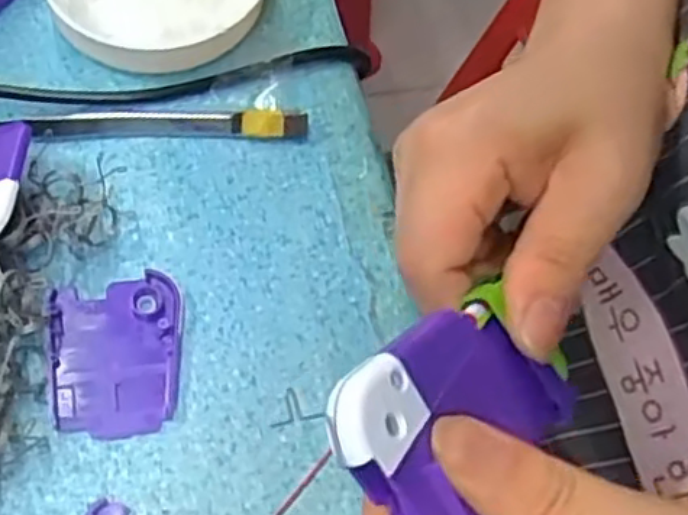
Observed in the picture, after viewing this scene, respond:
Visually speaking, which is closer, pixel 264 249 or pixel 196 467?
pixel 196 467

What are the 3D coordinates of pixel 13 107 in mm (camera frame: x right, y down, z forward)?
(-150, -68, 355)

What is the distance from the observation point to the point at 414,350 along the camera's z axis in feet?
0.758

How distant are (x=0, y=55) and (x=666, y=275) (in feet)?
0.958

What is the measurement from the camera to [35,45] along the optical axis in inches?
14.70

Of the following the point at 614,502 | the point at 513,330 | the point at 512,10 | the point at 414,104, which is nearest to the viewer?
the point at 614,502

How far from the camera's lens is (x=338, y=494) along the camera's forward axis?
31.5 centimetres

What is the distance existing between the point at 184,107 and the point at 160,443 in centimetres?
14.8

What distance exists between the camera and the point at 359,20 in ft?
3.881

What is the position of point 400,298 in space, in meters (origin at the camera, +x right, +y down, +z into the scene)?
(0.021, 0.016, 0.350)

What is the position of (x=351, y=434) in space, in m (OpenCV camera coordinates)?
(0.000, 0.042, 0.208)

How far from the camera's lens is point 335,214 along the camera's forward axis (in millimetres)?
362

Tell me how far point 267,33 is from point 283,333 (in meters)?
0.147

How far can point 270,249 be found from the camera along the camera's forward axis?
351 millimetres

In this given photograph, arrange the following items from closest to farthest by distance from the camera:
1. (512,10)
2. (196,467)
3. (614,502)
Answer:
1. (614,502)
2. (196,467)
3. (512,10)

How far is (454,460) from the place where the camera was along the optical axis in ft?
0.714

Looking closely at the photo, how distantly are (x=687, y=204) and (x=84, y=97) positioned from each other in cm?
23.8

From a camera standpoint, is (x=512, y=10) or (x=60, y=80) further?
(x=512, y=10)

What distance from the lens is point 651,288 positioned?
0.324m

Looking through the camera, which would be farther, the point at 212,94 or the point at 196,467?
the point at 212,94

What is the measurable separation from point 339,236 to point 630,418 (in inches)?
4.86

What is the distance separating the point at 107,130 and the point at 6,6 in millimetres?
89

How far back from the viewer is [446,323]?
24.4cm
